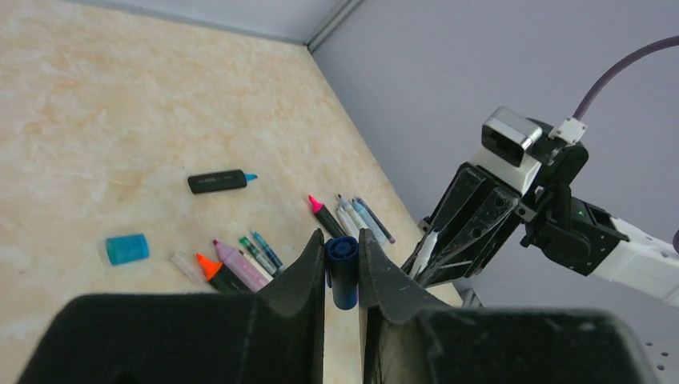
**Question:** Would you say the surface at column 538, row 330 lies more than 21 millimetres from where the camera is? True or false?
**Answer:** True.

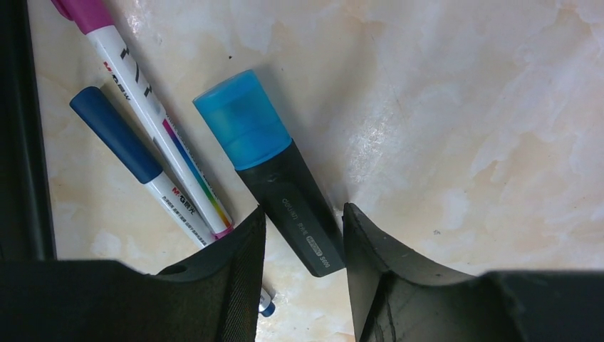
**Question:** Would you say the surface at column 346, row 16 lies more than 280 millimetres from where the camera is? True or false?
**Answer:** False.

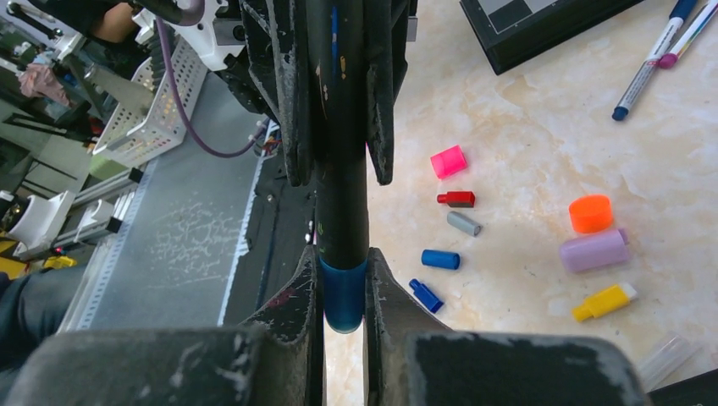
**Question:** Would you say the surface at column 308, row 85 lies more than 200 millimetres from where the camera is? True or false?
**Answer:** False.

